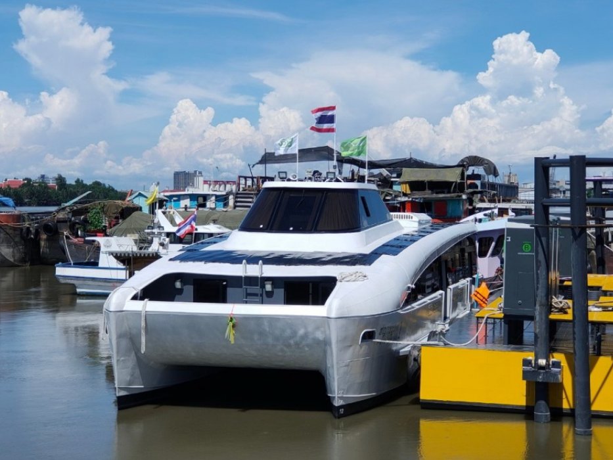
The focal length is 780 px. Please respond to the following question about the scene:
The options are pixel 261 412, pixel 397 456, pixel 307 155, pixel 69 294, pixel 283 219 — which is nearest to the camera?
pixel 397 456

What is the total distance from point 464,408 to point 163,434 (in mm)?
4166

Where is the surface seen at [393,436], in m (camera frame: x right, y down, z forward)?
(1.14, 2.71, 10.19)

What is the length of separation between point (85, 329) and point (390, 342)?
430 inches

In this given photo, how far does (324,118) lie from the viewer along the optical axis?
17871mm

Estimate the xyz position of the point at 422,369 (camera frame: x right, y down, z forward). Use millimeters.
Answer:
(1641, 1981, 11020)

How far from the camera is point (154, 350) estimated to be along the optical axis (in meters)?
10.9

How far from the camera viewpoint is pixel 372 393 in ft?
36.1

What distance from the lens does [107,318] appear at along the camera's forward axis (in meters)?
10.9

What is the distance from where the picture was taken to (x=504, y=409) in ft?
35.4

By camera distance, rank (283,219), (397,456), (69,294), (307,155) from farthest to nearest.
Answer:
(307,155), (69,294), (283,219), (397,456)

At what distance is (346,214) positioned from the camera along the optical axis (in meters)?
13.7

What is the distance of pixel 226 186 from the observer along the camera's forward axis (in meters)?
54.9

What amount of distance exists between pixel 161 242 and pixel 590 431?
20208 millimetres

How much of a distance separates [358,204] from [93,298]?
15560 mm

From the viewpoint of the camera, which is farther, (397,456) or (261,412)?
(261,412)

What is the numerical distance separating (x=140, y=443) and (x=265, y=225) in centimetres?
478

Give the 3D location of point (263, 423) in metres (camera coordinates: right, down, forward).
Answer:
(-0.59, 2.69, 10.84)

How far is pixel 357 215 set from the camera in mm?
13779

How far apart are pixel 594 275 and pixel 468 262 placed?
3.95 m

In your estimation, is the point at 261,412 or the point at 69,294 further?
the point at 69,294

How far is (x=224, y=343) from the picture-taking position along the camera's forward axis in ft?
34.6

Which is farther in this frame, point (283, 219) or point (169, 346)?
point (283, 219)
